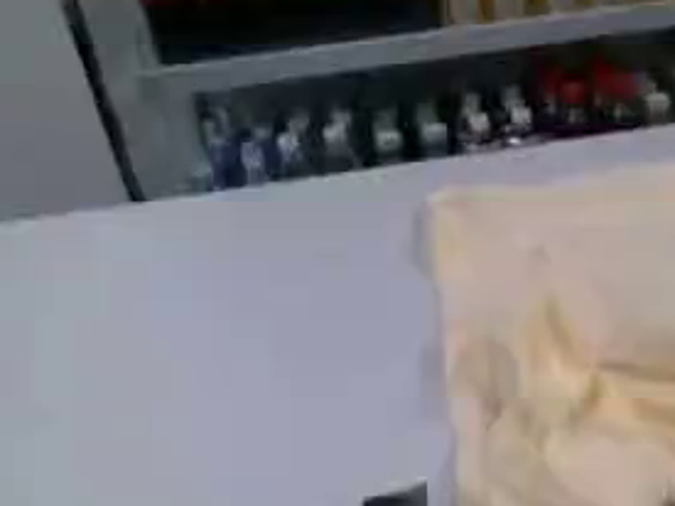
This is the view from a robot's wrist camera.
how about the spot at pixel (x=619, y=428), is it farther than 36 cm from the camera No.
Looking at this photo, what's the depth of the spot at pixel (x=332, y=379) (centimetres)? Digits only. 32.0
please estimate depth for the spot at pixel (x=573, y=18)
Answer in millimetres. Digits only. 1180
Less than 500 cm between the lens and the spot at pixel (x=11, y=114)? Yes.
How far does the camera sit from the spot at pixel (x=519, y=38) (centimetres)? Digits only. 120.4
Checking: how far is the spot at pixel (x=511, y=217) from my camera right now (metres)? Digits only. 0.421
